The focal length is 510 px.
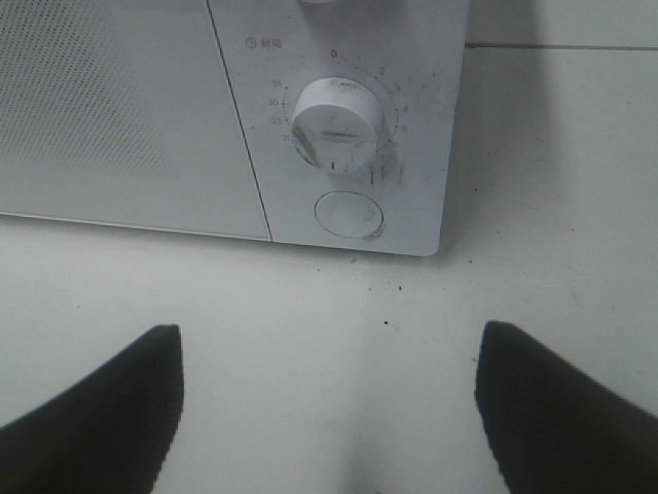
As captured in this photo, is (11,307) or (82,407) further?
(11,307)

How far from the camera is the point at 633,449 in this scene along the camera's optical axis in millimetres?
70

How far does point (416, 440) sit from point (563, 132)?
24.9cm

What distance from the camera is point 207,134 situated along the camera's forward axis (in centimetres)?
24.4

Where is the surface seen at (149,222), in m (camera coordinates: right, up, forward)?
(-0.107, 0.003, 0.307)

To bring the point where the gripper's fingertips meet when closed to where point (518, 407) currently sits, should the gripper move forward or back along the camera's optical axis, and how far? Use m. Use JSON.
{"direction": "back", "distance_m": 0.021}

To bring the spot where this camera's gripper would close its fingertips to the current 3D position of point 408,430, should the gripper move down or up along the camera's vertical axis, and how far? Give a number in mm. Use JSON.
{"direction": "down", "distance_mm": 61}

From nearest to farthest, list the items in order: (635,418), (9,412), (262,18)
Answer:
(635,418) < (262,18) < (9,412)

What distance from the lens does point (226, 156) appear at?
0.828 ft

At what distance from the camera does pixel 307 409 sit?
0.810ft

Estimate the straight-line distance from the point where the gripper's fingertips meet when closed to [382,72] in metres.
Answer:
0.123

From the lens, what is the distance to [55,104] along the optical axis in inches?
9.78

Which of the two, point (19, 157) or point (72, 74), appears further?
point (19, 157)

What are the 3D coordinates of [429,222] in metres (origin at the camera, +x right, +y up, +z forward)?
(0.051, 0.003, 0.260)

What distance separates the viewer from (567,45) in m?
0.446

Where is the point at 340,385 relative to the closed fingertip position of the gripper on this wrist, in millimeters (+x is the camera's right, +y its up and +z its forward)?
(6, -46, 133)

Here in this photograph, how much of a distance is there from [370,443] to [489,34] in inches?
15.03

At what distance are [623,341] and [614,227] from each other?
0.256ft

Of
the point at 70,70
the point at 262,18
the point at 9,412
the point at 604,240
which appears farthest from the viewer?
the point at 604,240

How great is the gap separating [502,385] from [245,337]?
190mm

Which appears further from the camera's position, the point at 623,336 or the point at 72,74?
the point at 623,336

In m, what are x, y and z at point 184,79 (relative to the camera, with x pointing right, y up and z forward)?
(-0.062, 0.064, 0.222)

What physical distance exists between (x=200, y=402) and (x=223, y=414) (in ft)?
0.045

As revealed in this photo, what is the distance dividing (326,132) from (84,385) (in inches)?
5.54

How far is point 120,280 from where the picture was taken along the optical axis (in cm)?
31.0

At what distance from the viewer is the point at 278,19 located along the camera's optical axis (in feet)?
0.629

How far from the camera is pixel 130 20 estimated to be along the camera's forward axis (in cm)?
20.5
